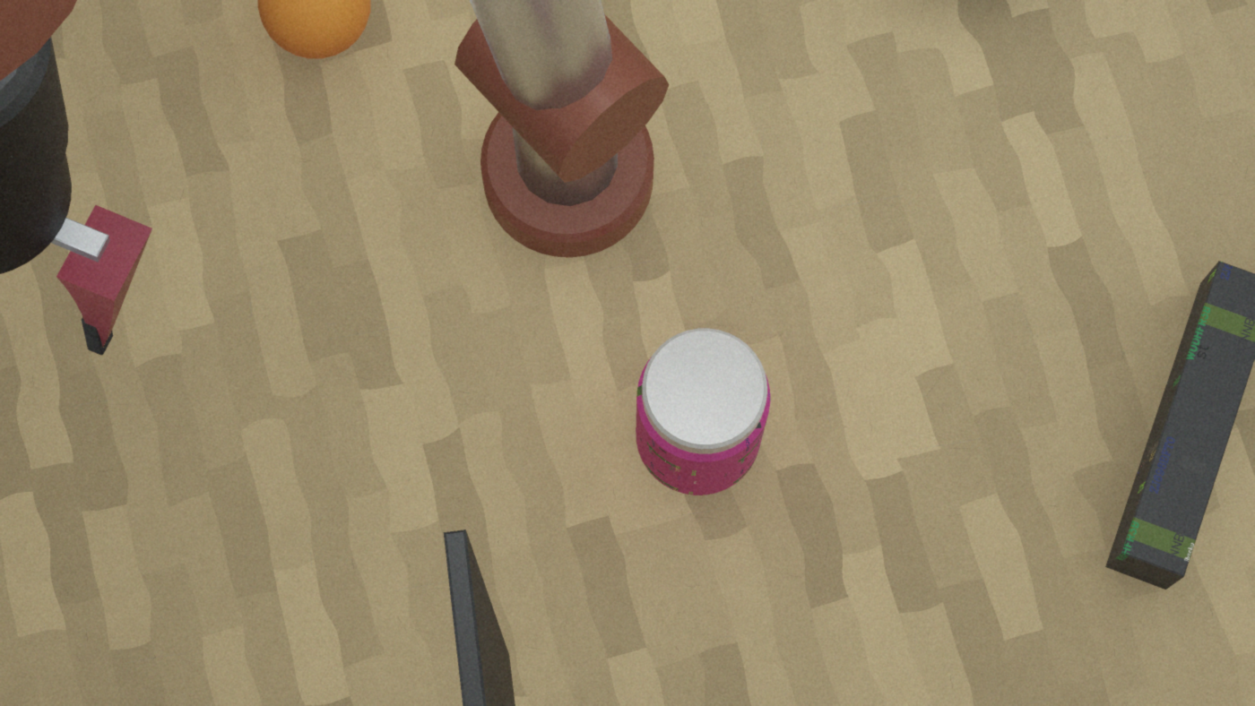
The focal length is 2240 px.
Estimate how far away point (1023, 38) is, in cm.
134.2
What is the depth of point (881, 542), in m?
1.26
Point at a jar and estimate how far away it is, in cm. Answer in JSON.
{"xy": [701, 411], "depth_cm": 116.5}
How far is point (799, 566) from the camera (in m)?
1.25
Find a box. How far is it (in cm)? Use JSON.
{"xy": [1190, 431], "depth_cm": 123.2}
